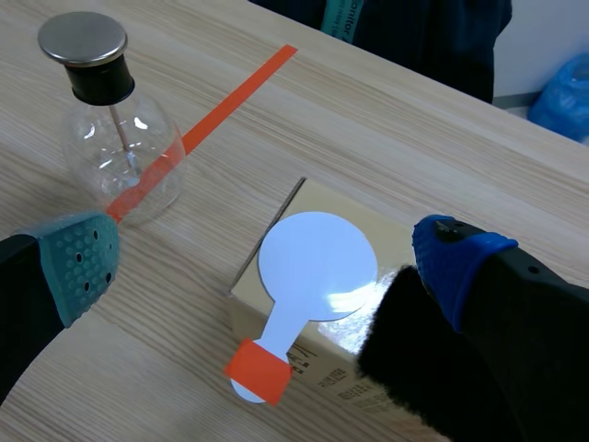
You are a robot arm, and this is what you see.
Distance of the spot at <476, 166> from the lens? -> Depth: 41.7 centimetres.
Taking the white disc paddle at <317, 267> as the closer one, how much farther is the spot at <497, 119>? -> Roughly 25.7 centimetres farther from the camera.
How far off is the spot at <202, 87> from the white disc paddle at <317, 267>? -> My estimate is 31.9 centimetres.
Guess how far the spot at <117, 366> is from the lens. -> It's roughly 26.4 centimetres from the lens.
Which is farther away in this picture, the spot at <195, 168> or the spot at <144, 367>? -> The spot at <195, 168> lies farther out.
